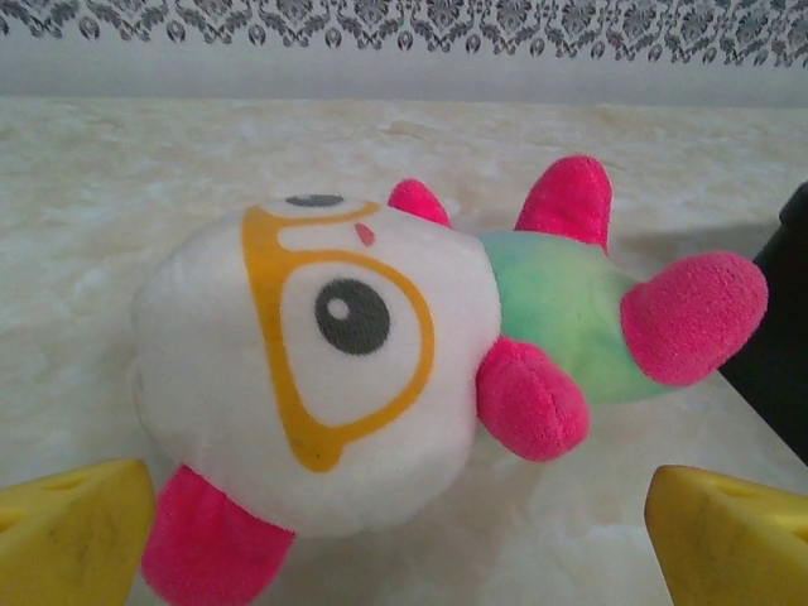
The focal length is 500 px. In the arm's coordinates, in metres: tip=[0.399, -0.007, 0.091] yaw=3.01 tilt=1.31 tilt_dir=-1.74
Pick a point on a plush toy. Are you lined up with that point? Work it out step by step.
Plush toy: at (330, 340)
Where the gripper would land if lowered vertically: below the picture
Offset right in the picture ≈ -0.017 m
Offset up in the picture ≈ 0.040 m
Picture right, in the arm's axes = (cos(yaw), sin(yaw)) = (cos(3.01), sin(3.01)) = (-0.991, 0.131)
Picture up, in the arm's axes = (-sin(yaw), cos(yaw)) = (-0.131, -0.991)
Move = offset right × picture right + offset up × picture up = -0.017 × (-0.991, 0.131) + 0.040 × (-0.131, -0.991) = (0.012, -0.042) m
Target = tip + move = (0.399, -0.007) + (0.012, -0.042) = (0.411, -0.049) m
Distance to move = √(0.012² + (-0.042)²) = 0.044 m
Lined up (within 0.02 m)? 0.044 ≥ 0.02, so no
